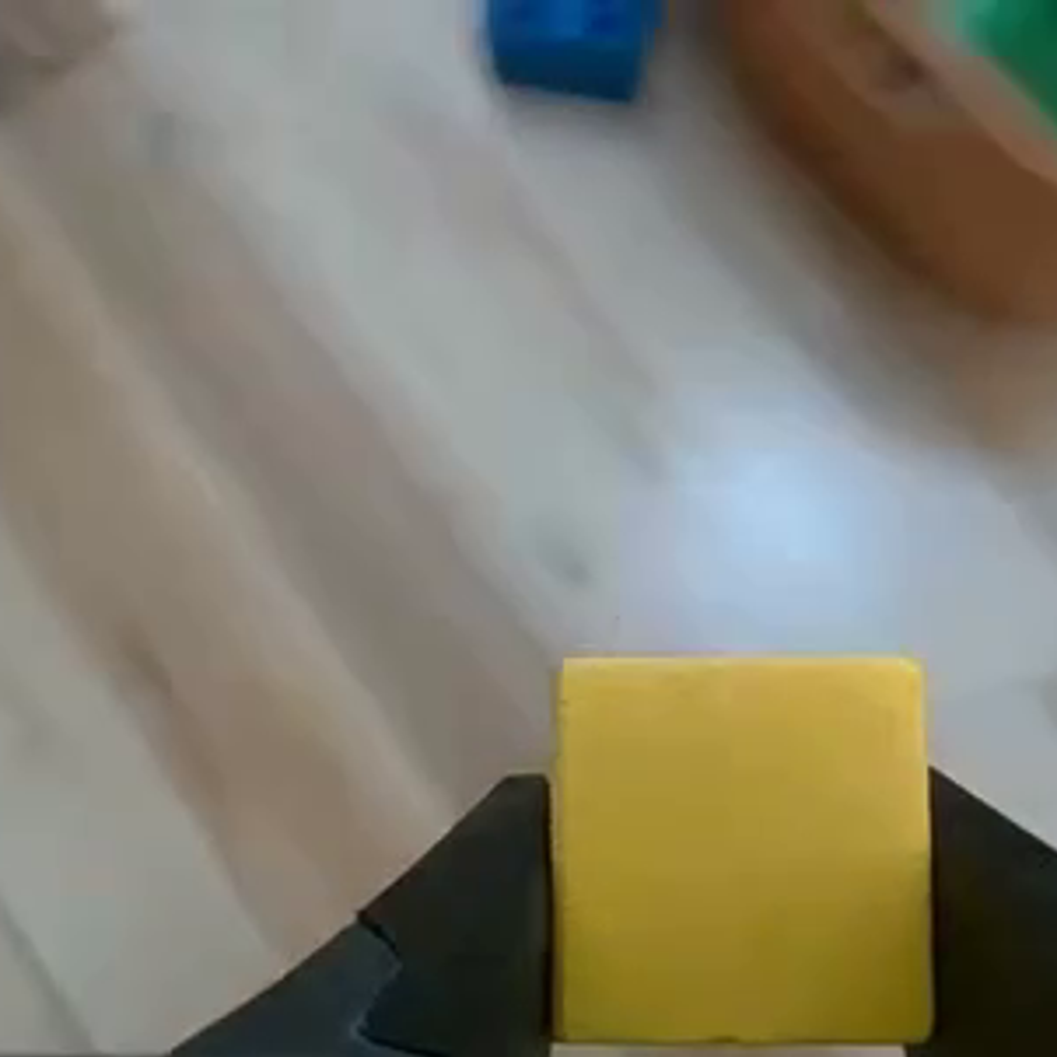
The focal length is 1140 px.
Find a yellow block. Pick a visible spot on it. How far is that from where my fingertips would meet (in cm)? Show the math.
Where the fingertips would meet: at (686, 829), depth ≈ 10.9 cm
Yellow block: at (740, 852), depth ≈ 8.8 cm
Ahead = object depth - fingertip depth = 8.8 - 10.9 = -2.1 cm
Right of the fingertips ≈ 0.2 cm
Down from the fingertips ≈ -0.2 cm
Distance = sqrt(ahead^2 + right^2 + down^2) = sqrt((-2.1)^2 + 0.2^2 + (-0.2)^2) = 2.1 cm
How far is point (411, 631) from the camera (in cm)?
23.4
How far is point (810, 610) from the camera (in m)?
0.23
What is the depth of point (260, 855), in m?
0.23
